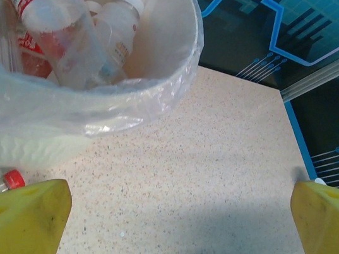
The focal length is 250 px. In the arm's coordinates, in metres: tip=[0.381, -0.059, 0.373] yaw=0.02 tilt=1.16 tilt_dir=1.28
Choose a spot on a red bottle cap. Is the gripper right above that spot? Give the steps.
Red bottle cap: at (12, 178)
Spot straight below the gripper: (36, 243)
Error right in the image ≈ -0.057 m
Error up in the image ≈ 0.072 m
Image right, in the arm's axes = (cos(yaw), sin(yaw)) = (cos(0.02), sin(0.02)) = (1.000, 0.020)
Image up, in the arm's axes = (-sin(yaw), cos(yaw)) = (-0.020, 1.000)
Move = error right × image right + error up × image up = -0.057 × (1.000, 0.020) + 0.072 × (-0.020, 1.000) = (-0.058, 0.071) m
Goal = tip + move = (0.381, -0.059) + (-0.058, 0.071) = (0.323, 0.012) m
Length of the move = √((-0.058)² + 0.071²) = 0.092 m
Lined up (within 0.02 m)? 0.092 ≥ 0.02, so no
